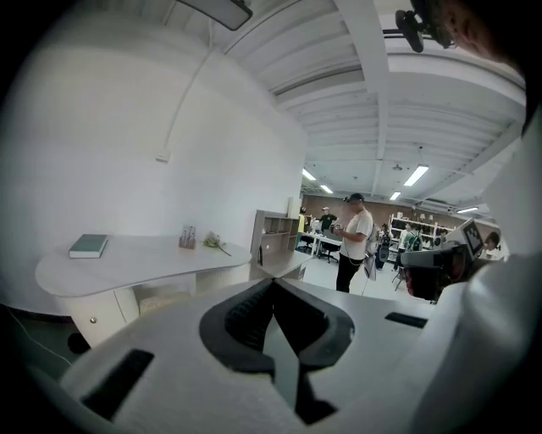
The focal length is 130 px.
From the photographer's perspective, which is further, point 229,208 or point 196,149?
point 229,208

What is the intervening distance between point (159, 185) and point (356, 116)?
259.4cm

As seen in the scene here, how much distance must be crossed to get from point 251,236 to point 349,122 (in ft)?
7.781

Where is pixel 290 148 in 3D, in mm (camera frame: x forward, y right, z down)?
(1881, 308, -1079)

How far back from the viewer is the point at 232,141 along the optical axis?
112.6 cm

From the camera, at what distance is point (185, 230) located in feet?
2.455

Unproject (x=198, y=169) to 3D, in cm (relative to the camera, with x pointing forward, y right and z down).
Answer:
(94.9, -60.9, -38.9)

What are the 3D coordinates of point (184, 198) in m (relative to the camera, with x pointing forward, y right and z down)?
(0.905, -0.700, -0.142)

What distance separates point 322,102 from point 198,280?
8.069 ft

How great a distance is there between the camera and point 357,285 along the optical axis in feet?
8.083

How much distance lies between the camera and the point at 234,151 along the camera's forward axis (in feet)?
3.828

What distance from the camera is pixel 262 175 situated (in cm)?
152.0

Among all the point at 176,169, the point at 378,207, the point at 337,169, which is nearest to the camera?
the point at 176,169

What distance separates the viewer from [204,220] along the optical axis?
1.067m

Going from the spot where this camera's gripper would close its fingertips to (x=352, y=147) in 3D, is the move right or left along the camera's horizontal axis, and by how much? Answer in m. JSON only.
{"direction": "right", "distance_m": 1.794}

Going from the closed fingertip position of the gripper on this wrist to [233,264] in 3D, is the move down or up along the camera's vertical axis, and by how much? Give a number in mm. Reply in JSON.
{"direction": "down", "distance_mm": 213}

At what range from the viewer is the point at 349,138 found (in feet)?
6.784

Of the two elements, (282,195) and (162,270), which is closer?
(162,270)

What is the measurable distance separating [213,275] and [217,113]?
1.342 metres

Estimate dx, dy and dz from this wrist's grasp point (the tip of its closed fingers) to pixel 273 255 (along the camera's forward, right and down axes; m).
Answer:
(1.738, 0.028, 0.528)

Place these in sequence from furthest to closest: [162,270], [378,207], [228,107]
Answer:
[378,207], [228,107], [162,270]

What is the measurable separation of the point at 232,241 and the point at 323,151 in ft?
9.637

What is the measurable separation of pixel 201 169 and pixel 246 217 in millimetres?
693

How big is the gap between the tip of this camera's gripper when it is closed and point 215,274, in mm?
738

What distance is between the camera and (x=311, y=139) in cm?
243.3

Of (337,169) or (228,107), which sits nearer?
(228,107)

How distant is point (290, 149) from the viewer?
1.885 m
